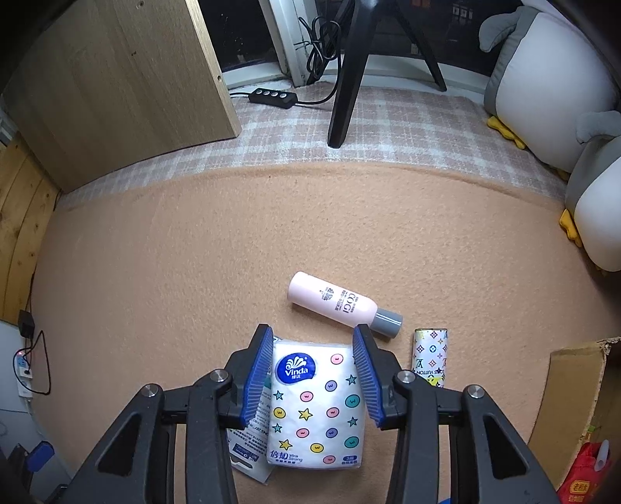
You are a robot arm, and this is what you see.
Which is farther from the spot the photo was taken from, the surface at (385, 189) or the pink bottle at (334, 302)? The surface at (385, 189)
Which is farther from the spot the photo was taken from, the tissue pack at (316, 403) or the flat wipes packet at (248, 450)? The flat wipes packet
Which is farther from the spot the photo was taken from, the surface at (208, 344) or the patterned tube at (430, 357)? The surface at (208, 344)
